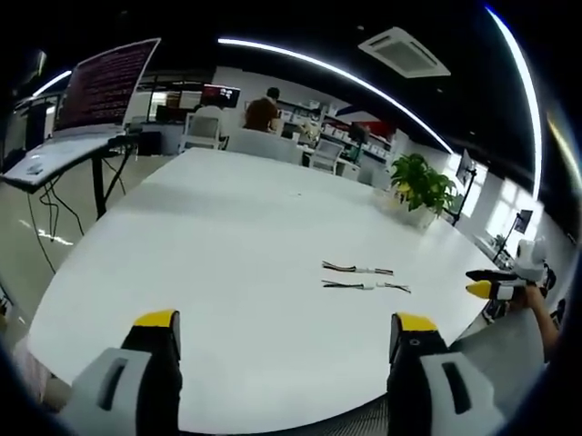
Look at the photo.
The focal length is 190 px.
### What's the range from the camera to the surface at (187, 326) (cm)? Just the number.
16.5

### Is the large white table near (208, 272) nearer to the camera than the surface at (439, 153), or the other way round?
large white table near (208, 272)

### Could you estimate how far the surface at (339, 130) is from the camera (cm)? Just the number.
541.3

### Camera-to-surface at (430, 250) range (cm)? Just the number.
57.5

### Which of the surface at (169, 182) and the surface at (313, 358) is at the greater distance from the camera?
surface at (169, 182)

